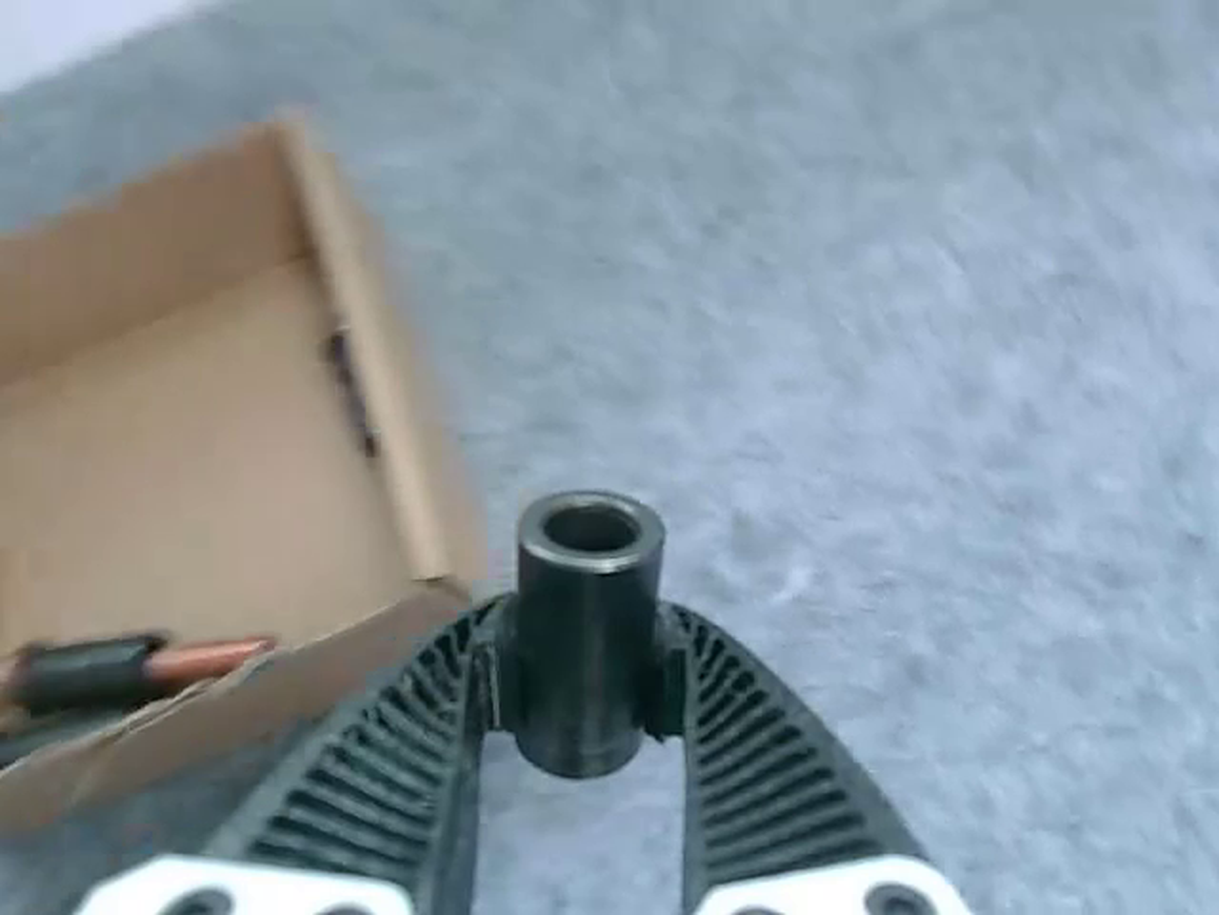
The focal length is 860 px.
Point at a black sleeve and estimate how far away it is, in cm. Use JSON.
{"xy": [587, 601], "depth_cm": 10.4}
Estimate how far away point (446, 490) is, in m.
0.210
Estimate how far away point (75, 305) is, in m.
0.271
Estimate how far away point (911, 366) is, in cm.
23.1
